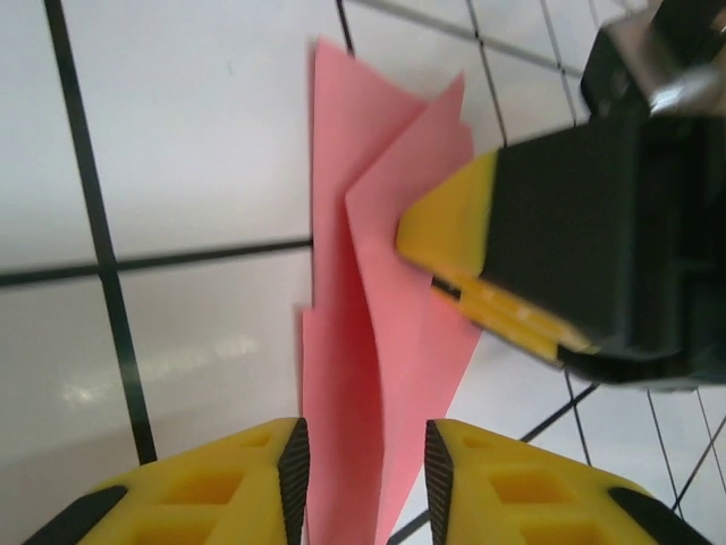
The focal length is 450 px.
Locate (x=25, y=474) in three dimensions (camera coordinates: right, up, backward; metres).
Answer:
(-0.068, -0.041, -0.091)

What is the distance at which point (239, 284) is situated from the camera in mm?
128

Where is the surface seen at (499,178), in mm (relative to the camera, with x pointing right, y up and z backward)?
(36, 25, -117)

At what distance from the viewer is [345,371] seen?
0.145 m

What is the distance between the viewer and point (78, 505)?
0.195ft

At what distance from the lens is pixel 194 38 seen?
134 mm

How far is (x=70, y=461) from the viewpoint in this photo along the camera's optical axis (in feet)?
0.314

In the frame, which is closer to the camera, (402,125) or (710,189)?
(710,189)

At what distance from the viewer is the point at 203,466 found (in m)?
0.071

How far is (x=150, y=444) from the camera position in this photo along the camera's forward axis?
0.347 ft

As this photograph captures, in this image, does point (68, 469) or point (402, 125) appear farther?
point (402, 125)

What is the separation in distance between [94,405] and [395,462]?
0.094 m

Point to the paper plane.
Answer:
[374, 341]

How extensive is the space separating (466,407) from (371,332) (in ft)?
0.186

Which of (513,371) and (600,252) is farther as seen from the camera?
(513,371)

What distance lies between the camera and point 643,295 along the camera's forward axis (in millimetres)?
105

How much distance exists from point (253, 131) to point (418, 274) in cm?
7.6

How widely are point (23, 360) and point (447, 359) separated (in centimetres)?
13.5
